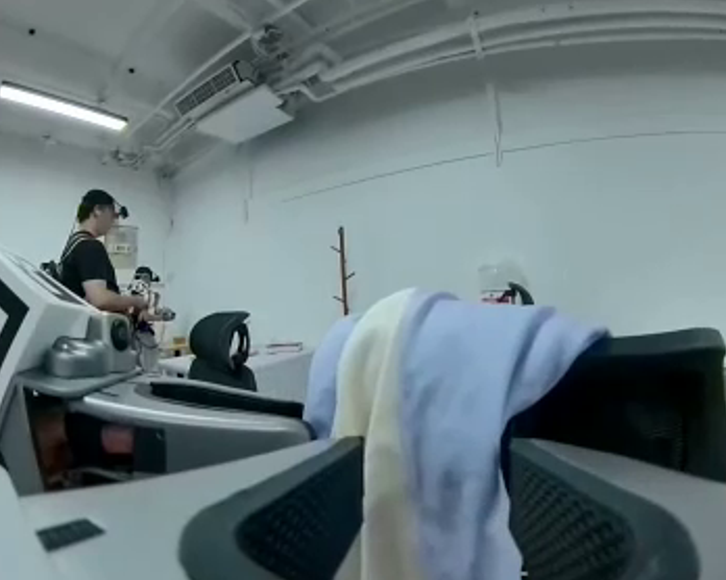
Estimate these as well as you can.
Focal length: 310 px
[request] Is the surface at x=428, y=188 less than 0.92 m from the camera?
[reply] No.
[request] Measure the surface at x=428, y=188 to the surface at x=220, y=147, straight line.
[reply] 2.9 m.
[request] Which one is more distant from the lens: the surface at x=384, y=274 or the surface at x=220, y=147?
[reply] The surface at x=220, y=147.
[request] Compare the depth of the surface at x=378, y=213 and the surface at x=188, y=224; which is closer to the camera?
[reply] The surface at x=378, y=213.
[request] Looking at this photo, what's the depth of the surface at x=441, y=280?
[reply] 2.1 m.
